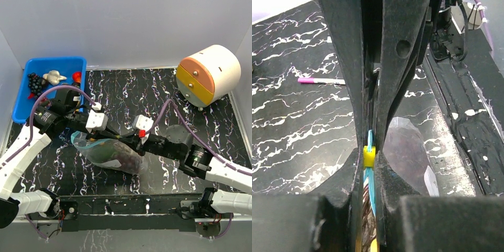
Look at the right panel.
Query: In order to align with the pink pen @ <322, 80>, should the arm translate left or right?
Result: Left
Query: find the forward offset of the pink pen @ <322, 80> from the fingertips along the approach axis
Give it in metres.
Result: 0.338 metres
